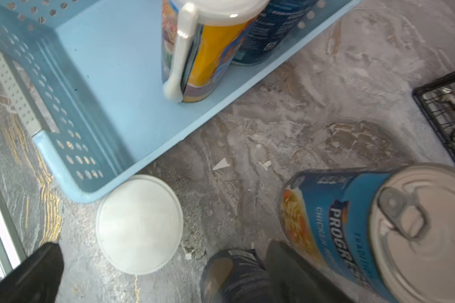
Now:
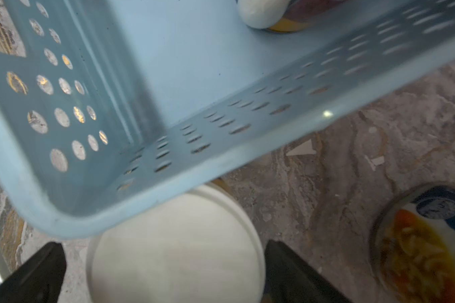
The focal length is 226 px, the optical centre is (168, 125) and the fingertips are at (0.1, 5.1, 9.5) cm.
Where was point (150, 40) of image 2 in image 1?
[123, 117]
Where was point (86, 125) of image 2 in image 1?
[90, 165]
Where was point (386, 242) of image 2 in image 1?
[282, 212]
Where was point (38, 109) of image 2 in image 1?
[69, 155]
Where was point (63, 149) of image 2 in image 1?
[81, 172]
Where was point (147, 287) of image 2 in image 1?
[126, 227]
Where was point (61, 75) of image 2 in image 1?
[76, 141]
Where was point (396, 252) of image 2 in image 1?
[286, 216]
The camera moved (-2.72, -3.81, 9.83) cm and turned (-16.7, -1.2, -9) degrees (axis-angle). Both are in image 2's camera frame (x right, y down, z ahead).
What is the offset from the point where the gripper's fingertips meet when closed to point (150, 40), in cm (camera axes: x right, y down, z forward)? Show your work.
In image 1: (123, 117)
Lens distortion: small, but non-square pixels can throw off triangulation
Estimated depth: about 14.4 cm
Right of the camera: about -1.2 cm
Down from the camera: about -5.1 cm
Offset = (right, down, depth) - fingertips = (-1.2, -5.1, 14.4) - (0.1, 5.1, 9.5) = (-1.3, -10.2, 4.9) cm
Is that point where the fingertips would close? no
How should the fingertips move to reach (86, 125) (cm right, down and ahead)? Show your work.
In image 1: (90, 165)
Lens distortion: small, but non-square pixels can throw off triangulation
Estimated depth: about 10.8 cm
Right of the camera = (x - centre x) * depth / focal length = (86 - 168) * 10.8 / 226 = -3.9 cm
Down from the camera = (y - centre y) * depth / focal length = (125 - 125) * 10.8 / 226 = 0.0 cm
Offset = (right, down, depth) - fingertips = (-3.9, 0.0, 10.8) - (0.1, 5.1, 9.5) = (-4.0, -5.1, 1.3) cm
Is that point where the fingertips would close? no
